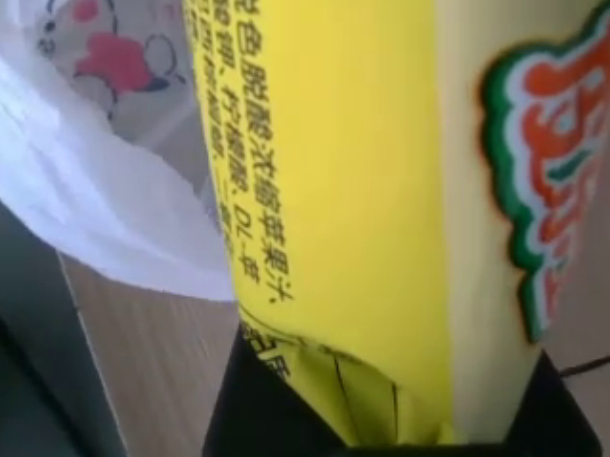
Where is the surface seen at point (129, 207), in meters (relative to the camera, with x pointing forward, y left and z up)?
(0.283, 0.080, 0.010)

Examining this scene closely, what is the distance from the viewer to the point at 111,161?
279mm

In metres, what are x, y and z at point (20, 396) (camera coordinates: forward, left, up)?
(0.973, 0.439, -0.257)

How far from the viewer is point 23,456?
968 millimetres

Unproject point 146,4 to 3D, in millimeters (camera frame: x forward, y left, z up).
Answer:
(382, 100, 141)

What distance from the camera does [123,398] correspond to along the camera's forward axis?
0.374 m

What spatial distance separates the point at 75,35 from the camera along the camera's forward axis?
0.361 metres

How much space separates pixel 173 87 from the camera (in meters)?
0.389

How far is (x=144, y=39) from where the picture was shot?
0.383 m

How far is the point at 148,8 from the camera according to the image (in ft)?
1.256

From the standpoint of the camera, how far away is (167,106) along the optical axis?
1.265 feet

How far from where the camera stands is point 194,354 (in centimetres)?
38.6
